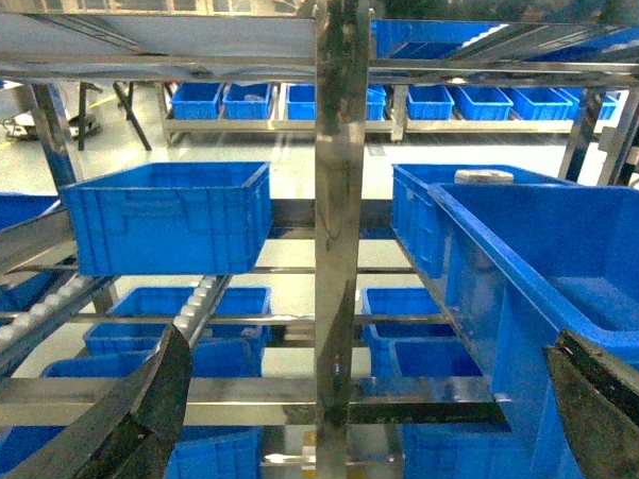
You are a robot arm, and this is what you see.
In camera coordinates, the surface at column 317, row 312 has a depth of 41.1 cm.
Judging by eye, the surface at column 616, row 147 is 104.5 cm from the camera.
Of the surface at column 582, row 407 and the surface at column 206, row 189, the camera is closer to the surface at column 582, row 407.
The camera depth at the surface at column 35, row 332 is 64.3 cm.
